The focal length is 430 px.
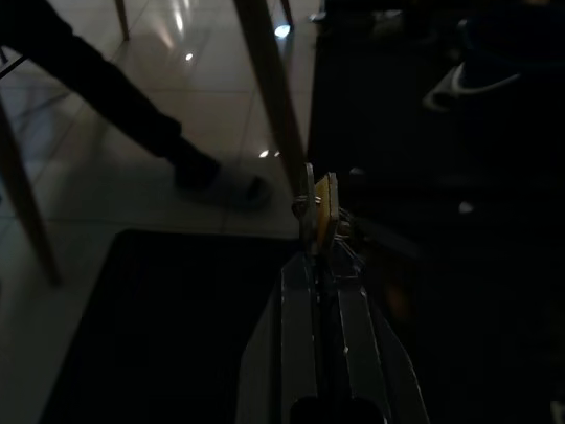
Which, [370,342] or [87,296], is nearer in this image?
[370,342]

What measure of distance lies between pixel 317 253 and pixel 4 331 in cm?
103.7

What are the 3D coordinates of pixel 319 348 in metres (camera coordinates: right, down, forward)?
(0.007, 0.024, 0.076)

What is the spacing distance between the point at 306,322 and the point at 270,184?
974mm

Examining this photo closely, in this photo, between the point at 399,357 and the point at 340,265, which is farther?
the point at 340,265

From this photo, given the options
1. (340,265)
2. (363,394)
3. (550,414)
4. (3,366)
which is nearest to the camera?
(363,394)

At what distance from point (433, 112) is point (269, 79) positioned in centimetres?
70.2

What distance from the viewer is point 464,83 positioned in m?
1.008

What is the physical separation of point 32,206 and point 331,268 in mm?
881

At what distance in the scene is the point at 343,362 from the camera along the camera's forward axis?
2.88 inches

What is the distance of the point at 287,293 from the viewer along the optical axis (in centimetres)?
8.8

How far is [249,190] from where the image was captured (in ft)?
3.319

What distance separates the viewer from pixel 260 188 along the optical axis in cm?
101.6

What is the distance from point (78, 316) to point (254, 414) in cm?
96.9

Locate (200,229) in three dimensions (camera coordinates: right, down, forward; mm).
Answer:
(-191, 42, 1013)

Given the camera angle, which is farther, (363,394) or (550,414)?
(550,414)

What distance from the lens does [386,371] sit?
0.237ft

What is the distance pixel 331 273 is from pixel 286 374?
0.030 m

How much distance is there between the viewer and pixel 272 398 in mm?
68

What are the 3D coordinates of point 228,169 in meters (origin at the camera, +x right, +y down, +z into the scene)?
(-0.131, -0.105, 1.065)

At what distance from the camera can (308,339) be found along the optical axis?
0.252 ft

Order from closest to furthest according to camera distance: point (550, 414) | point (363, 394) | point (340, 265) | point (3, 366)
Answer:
point (363, 394), point (340, 265), point (550, 414), point (3, 366)

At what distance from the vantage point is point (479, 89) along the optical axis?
3.072 ft
